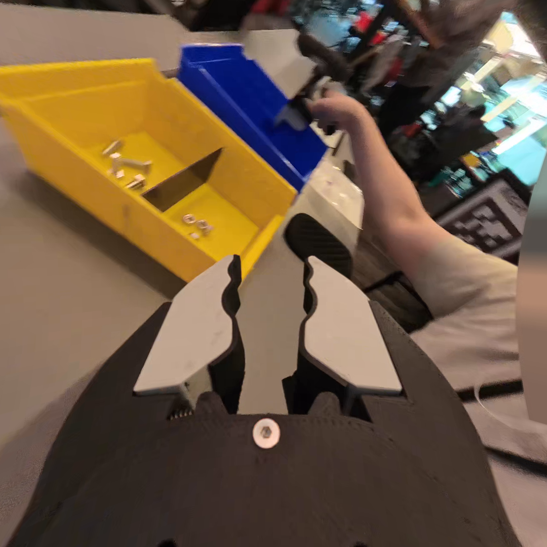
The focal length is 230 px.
Is it the grey table at column 59, row 296 or the point at column 234, row 73 that's farther from the camera? -> The point at column 234, row 73.
the depth at the bolts at column 137, row 163? Roughly is fine. -> 34 centimeters.
If I drew a straight line from the nuts at column 202, row 224 to the yellow bin at column 89, row 189, how long would it be? Roughly is fine. -> 15 centimeters.
Can you tell how far the yellow bin at column 89, row 189 is from the camera? Roughly is fine. -> 25 centimeters.
